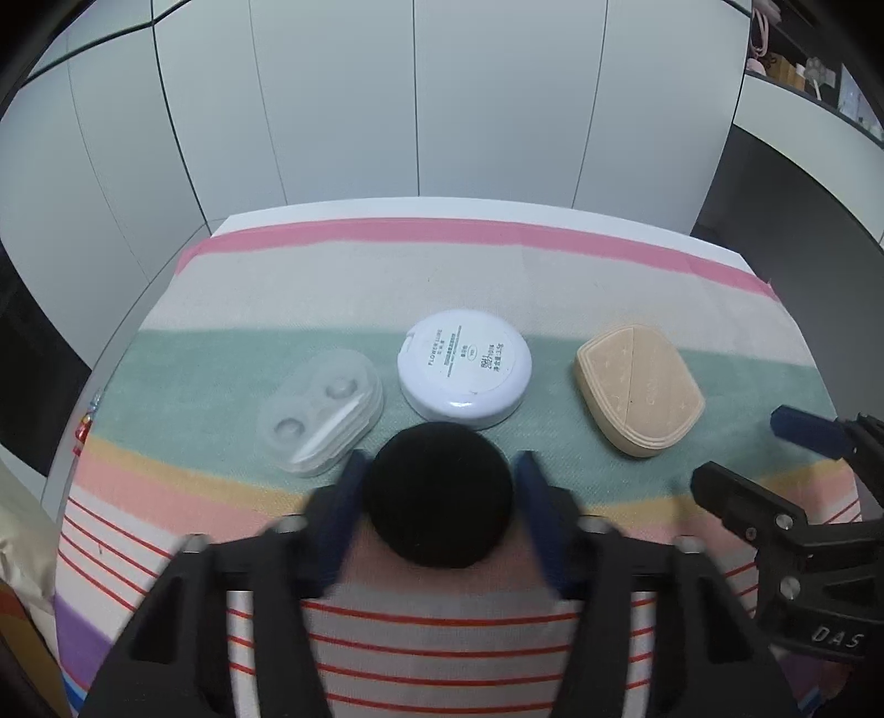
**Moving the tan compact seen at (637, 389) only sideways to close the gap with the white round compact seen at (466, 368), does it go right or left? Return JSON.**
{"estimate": "left"}

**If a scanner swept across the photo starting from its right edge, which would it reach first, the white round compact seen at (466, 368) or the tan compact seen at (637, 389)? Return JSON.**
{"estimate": "the tan compact"}

